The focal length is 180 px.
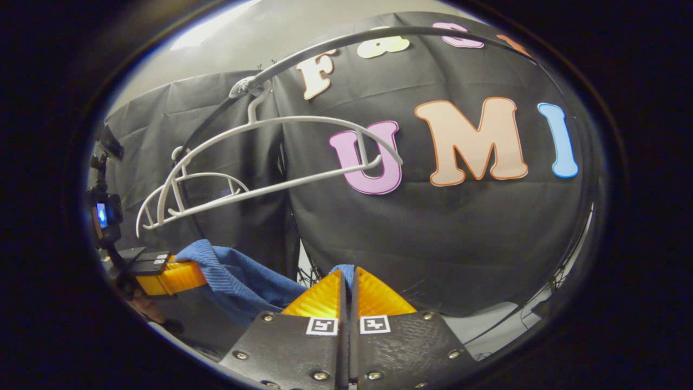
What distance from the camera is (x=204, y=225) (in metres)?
0.545

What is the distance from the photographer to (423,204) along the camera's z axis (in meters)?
0.568

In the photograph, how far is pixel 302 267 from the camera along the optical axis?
112.9 cm

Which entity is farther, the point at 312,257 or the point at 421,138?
the point at 312,257

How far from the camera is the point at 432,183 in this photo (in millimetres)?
506

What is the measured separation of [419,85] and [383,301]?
2.112 feet

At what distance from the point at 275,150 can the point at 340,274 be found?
2.886ft

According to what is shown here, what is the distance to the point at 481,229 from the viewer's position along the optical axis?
0.464 metres

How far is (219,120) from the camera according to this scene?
23.52 inches

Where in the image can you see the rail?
(335, 46)

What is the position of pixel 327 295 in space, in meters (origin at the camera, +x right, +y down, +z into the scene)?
(-0.013, 0.070, 0.095)

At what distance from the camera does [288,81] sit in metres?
0.716

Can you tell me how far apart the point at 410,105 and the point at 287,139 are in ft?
2.155

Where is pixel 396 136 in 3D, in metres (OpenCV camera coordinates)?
(0.162, -0.241, 0.535)

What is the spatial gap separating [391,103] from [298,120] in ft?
1.504

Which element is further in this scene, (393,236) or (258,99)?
(393,236)

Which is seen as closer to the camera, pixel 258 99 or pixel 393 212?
pixel 258 99

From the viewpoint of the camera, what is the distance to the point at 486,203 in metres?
0.432
